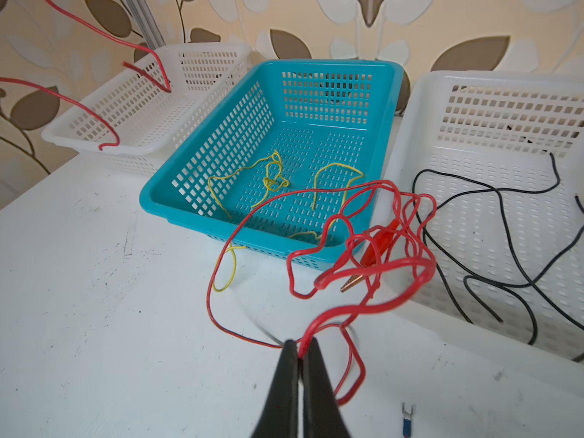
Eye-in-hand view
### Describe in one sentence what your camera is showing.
A dark gripper holds a tangled red wire over a white table, with plastic baskets of red, yellow and black wires behind it and a leaf-patterned wall at the back.

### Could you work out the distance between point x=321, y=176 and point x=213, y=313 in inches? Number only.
9.8

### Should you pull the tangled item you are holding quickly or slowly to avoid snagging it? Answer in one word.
Slowly

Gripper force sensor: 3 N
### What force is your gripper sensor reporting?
3 N

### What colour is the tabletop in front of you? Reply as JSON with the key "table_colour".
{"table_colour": "white"}

